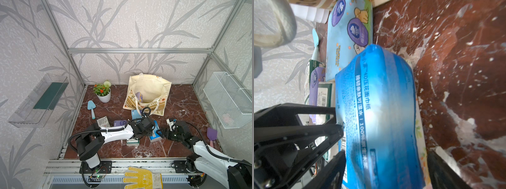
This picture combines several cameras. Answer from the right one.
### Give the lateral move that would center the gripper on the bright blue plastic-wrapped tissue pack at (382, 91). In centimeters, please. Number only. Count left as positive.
0.4

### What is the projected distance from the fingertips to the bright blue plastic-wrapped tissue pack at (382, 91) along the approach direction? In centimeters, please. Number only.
1.7

